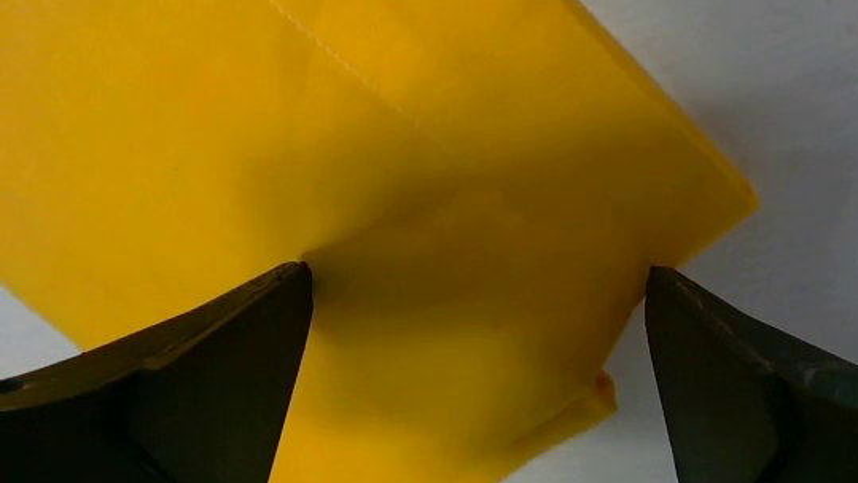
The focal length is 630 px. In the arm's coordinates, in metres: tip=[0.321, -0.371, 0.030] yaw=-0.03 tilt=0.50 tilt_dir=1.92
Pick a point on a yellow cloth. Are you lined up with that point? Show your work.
Yellow cloth: pixel (280, 48)
Where the gripper would land: (474, 280)
Gap right in the picture ≈ -0.043 m
Gap up in the picture ≈ 0.053 m
Picture right, in the arm's axes = (cos(yaw), sin(yaw)) = (cos(-0.03), sin(-0.03)) = (1.000, -0.030)
Picture up, in the arm's axes = (-sin(yaw), cos(yaw)) = (0.030, 1.000)
Move = gap right × picture right + gap up × picture up = -0.043 × (1.000, -0.030) + 0.053 × (0.030, 1.000) = (-0.041, 0.054) m
Goal = tip + move = (0.321, -0.371) + (-0.041, 0.054) = (0.280, -0.317) m
Length of the move = √((-0.041)² + 0.054²) = 0.068 m
Lined up (within 0.02 m)? 0.068 ≥ 0.02, so no
